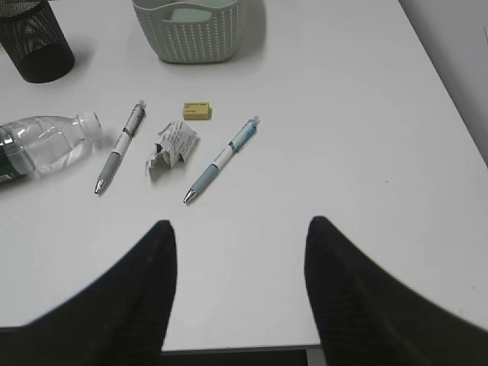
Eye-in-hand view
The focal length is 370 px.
- Should the gripper move right or left so that it ends up farther from the blue-clip pen at x=246, y=133?
- left
- The gripper stays where it is. In which sideways direction in the picture should the basket at x=197, y=30 be moved to line up with it?
- right
- Assuming the fingertips can cover 20 cm in a straight line, is the eraser at x=194, y=110 too far for them to reach?
- yep
- Which side of the grey pen at x=116, y=156 are the jaws on in the picture, left or right?
- right
- Which way does the basket at x=197, y=30 have to go in the picture to reach the blue-clip pen at x=246, y=133? Up or down?
- down
- To reach the basket at x=197, y=30 in this image, which way should the grey pen at x=116, y=156 go vertically?
- up
